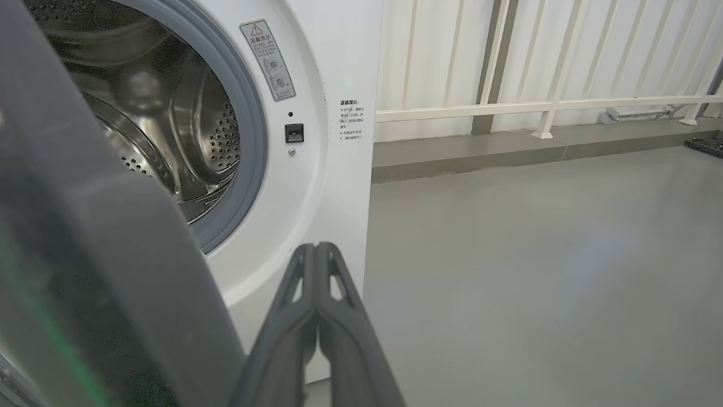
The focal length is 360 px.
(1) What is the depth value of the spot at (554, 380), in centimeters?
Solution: 66.9
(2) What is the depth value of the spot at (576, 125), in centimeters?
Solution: 176.1
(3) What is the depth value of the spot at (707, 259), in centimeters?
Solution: 100.2
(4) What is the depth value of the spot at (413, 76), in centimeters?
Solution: 137.6
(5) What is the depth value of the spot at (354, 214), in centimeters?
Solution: 45.6
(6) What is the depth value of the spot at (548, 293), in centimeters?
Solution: 86.7
